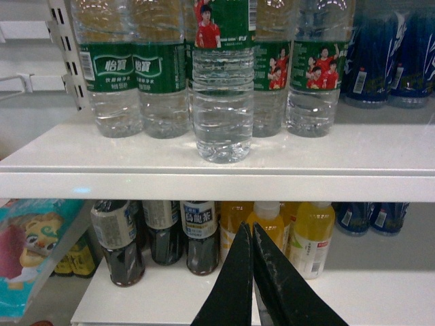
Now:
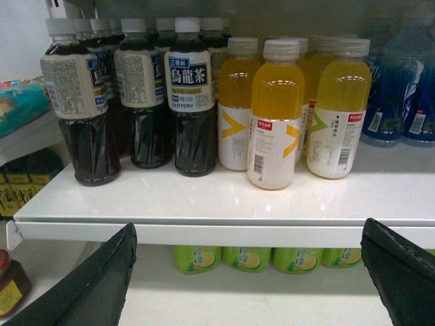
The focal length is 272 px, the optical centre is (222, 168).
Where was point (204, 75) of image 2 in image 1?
[209, 215]
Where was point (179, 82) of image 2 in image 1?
[191, 221]
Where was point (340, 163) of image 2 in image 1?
[313, 271]
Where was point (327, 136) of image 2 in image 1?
[302, 253]
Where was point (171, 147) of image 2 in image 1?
[183, 246]
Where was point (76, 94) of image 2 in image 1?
[116, 234]
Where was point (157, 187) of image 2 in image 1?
[173, 288]
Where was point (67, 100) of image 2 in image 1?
[110, 238]
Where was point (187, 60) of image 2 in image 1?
[197, 209]
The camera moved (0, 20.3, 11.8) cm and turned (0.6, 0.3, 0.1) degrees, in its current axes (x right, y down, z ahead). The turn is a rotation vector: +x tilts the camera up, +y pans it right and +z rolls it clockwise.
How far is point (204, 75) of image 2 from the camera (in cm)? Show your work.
In image 1: (209, 215)
Lens distortion: small
With the camera's turn undone = (209, 215) rotated by (-0.6, -0.3, -0.1) degrees = (208, 218)
Shift in y = 218 - 75 = 143 px
Pixels from centre = 218 - 168 = 50 px
Depth = (focal length * move down - pixels from centre * move ahead) / shift = (272 * 20.3 - 50 * 11.8) / 143 = (5521.6 - 590) / 143 = 4931.6 / 143 = 34.5 cm
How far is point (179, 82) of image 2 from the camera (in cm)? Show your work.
In image 1: (191, 221)
Lens distortion: small
With the camera's turn undone = (191, 221) rotated by (-0.6, -0.3, -0.1) degrees = (190, 224)
Shift in y = 224 - 82 = 142 px
Pixels from centre = 224 - 168 = 56 px
Depth = (focal length * move down - pixels from centre * move ahead) / shift = (272 * 20.3 - 56 * 11.8) / 142 = (5521.6 - 660.8) / 142 = 4860.8 / 142 = 34.2 cm
